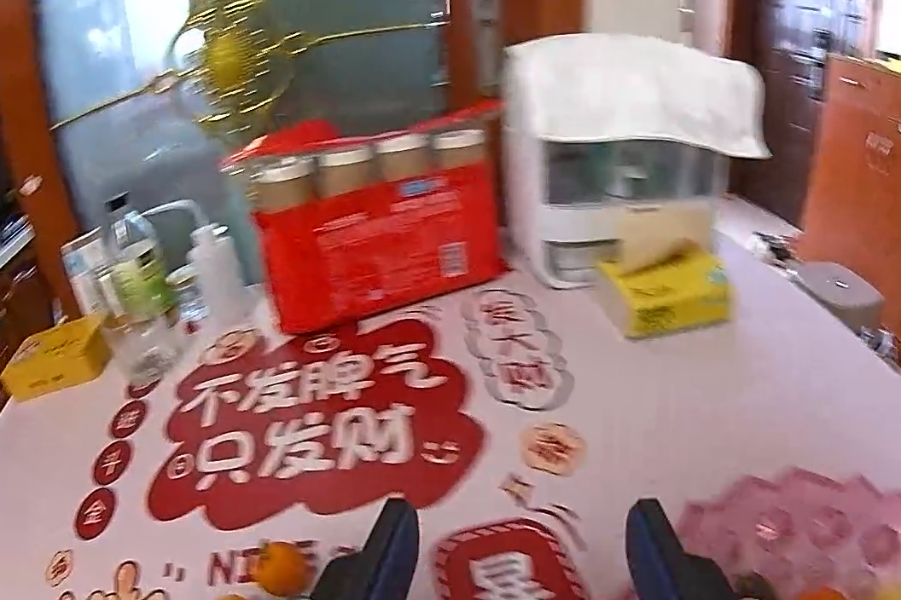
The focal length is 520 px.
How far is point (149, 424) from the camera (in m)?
0.451
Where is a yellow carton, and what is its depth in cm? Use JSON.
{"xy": [683, 293], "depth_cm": 52.5}
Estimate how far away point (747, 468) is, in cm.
40.1
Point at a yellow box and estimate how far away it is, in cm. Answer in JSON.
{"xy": [76, 354], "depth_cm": 48.9}
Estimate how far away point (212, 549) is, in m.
0.341
